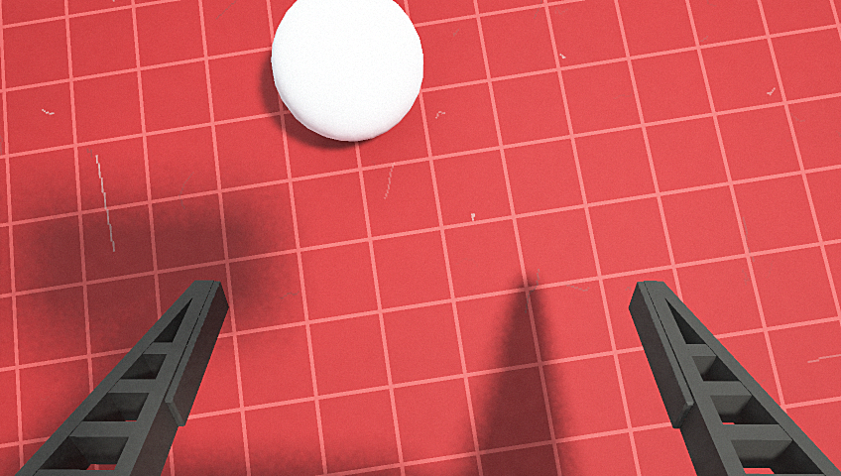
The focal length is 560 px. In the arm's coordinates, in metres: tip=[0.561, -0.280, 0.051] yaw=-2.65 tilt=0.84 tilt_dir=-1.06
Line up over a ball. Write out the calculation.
Ball: pixel (347, 65)
Where the gripper would land if it went straight down: (430, 300)
Error right in the picture ≈ -0.021 m
Error up in the picture ≈ 0.057 m
Picture right, in the arm's axes = (cos(yaw), sin(yaw)) = (cos(-2.65), sin(-2.65)) = (-0.882, -0.472)
Picture up, in the arm's axes = (-sin(yaw), cos(yaw)) = (0.472, -0.882)
Move = error right × picture right + error up × picture up = -0.021 × (-0.882, -0.472) + 0.057 × (0.472, -0.882) = (0.045, -0.040) m
Target = tip + move = (0.561, -0.280) + (0.045, -0.040) = (0.606, -0.320) m
Distance to move = √(0.045² + (-0.040)²) = 0.060 m
Already lined up (within 0.02 m)? 0.060 ≥ 0.02, so no
